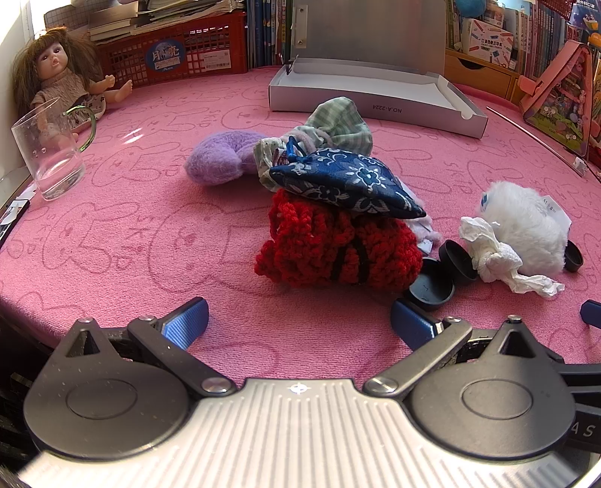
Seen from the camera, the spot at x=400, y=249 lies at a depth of 13.8 cm.
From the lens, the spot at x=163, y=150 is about 27.8 cm away.
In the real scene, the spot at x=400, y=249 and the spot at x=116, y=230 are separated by 21.0 cm, point to point.
